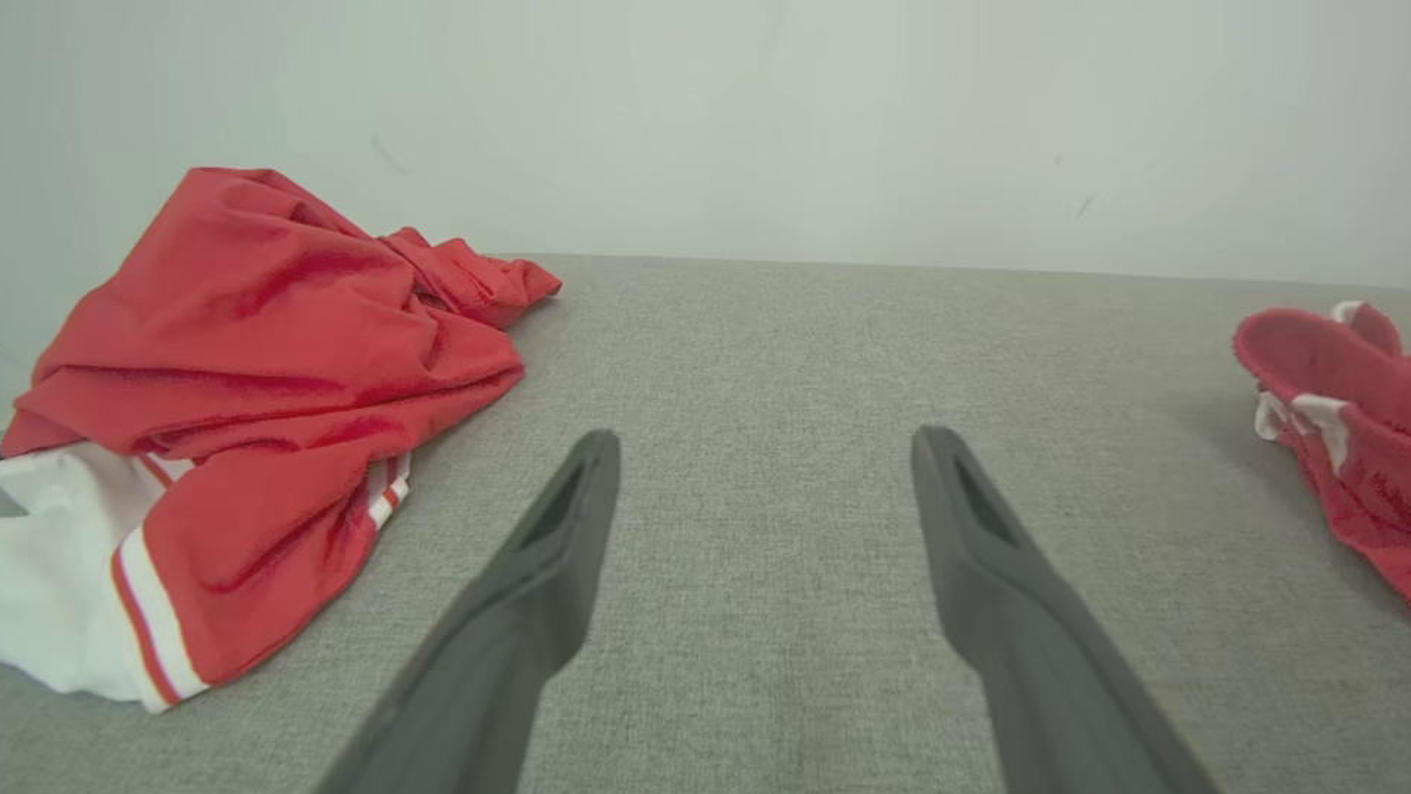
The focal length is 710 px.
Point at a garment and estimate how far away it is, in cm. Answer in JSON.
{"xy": [282, 346], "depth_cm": 24.2}
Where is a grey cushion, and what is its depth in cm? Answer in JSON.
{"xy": [760, 780], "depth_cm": 17.6}
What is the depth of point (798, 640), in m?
0.205
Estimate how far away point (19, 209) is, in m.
0.574
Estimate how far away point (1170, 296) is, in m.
0.407
